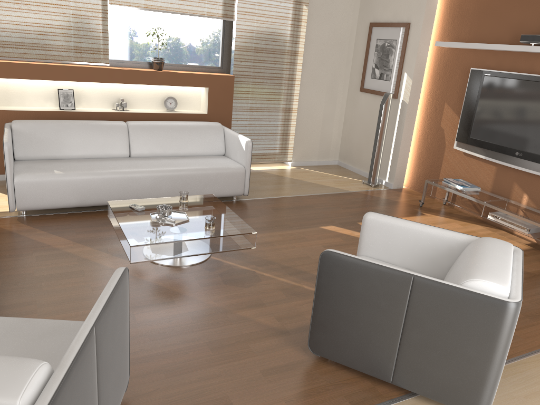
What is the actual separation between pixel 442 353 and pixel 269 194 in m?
3.30

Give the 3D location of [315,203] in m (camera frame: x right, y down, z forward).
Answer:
(0.49, 0.01, 5.12)

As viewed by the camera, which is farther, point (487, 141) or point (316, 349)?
point (487, 141)

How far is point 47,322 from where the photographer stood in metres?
2.00

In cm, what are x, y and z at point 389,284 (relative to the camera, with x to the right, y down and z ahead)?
(56, 39, 220)

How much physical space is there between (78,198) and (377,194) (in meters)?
3.37

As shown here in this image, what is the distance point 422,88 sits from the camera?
18.8ft

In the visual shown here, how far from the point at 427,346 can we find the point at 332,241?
199cm

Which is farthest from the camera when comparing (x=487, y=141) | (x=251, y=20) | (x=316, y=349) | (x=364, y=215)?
(x=251, y=20)

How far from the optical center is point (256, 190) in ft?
17.7

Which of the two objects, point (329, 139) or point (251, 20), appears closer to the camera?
point (251, 20)

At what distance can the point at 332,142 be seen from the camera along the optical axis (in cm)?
683

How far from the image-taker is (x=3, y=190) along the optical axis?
463 centimetres

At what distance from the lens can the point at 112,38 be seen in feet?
17.3

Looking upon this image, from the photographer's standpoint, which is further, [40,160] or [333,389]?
[40,160]

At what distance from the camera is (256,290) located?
126 inches

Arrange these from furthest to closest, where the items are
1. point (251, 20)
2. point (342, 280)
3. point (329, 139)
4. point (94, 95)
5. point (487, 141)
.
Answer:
point (329, 139) → point (251, 20) → point (94, 95) → point (487, 141) → point (342, 280)

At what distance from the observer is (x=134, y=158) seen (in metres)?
4.78

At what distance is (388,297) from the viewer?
2218 millimetres

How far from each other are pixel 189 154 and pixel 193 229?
75.8 inches

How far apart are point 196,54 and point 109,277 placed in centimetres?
349

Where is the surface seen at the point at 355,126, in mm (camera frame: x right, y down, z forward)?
(1201, -1061, 6557)

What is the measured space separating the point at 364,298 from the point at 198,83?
398cm
